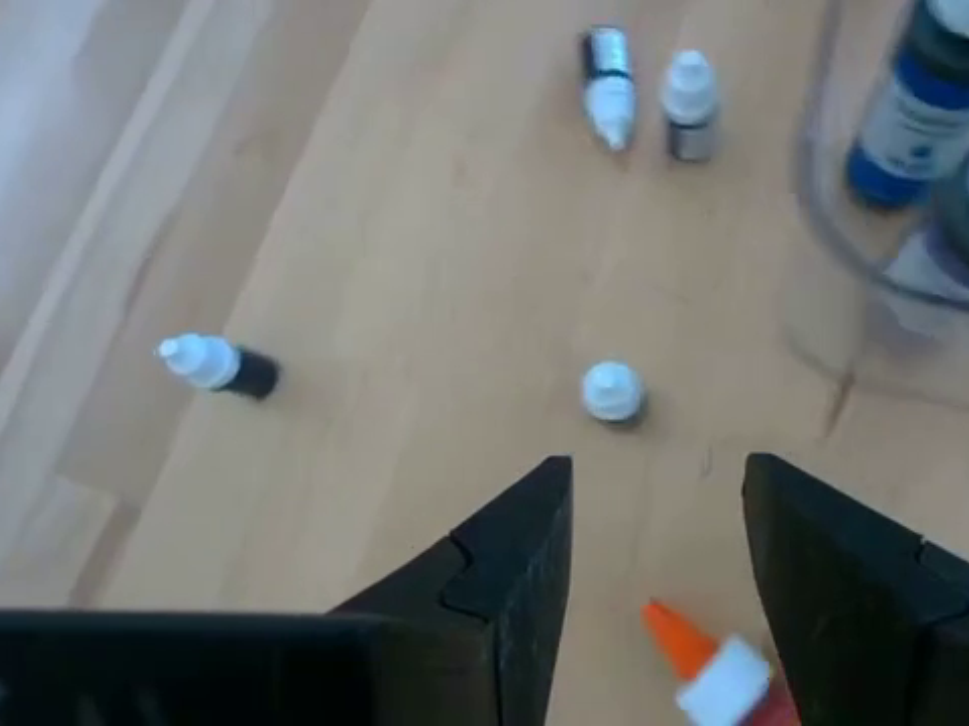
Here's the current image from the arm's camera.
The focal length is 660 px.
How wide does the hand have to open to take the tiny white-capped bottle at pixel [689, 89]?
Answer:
Around 19 mm.
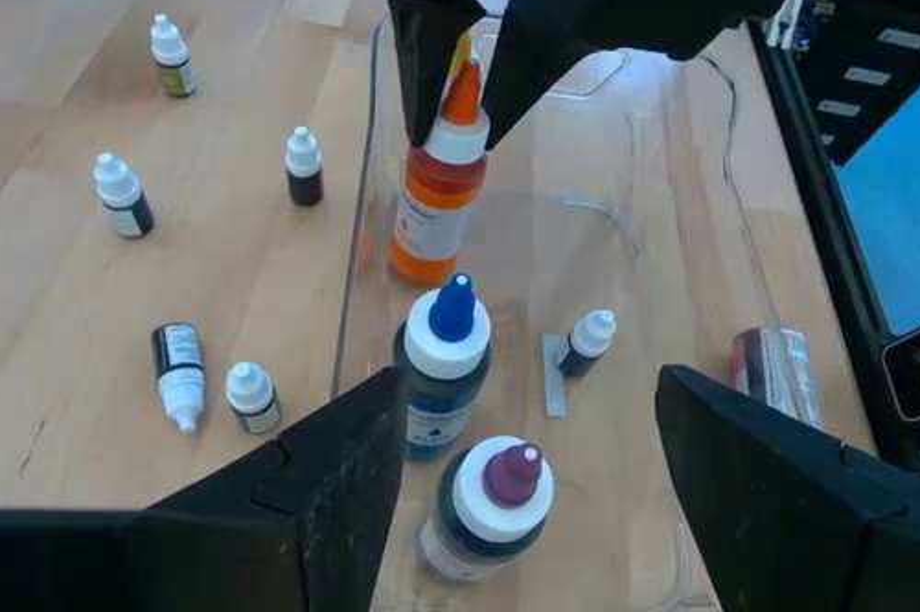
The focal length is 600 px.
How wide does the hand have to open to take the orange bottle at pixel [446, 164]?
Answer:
Around 33 mm.
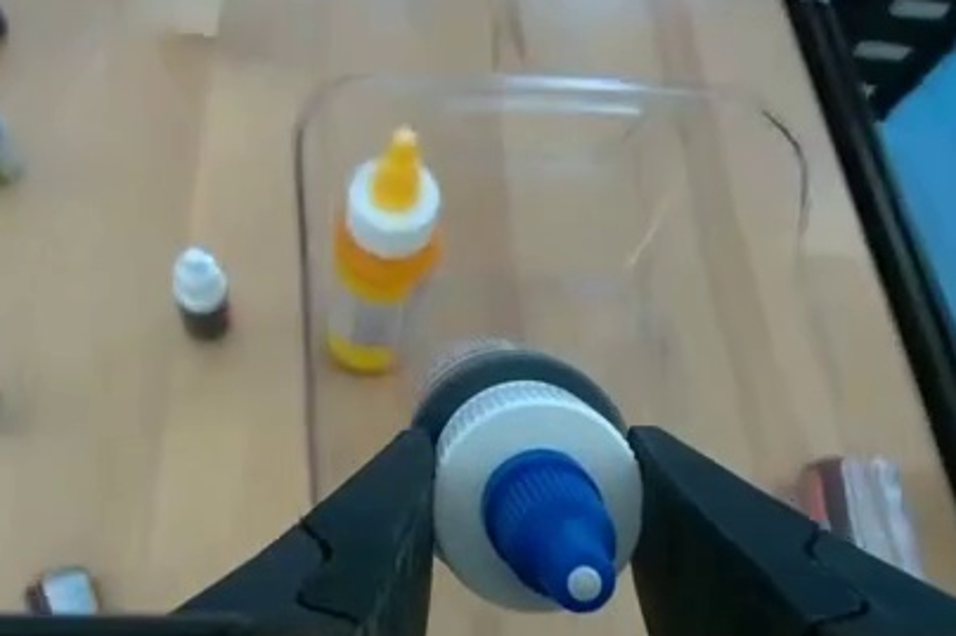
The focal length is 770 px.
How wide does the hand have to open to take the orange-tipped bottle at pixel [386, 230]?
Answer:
Around 33 mm.
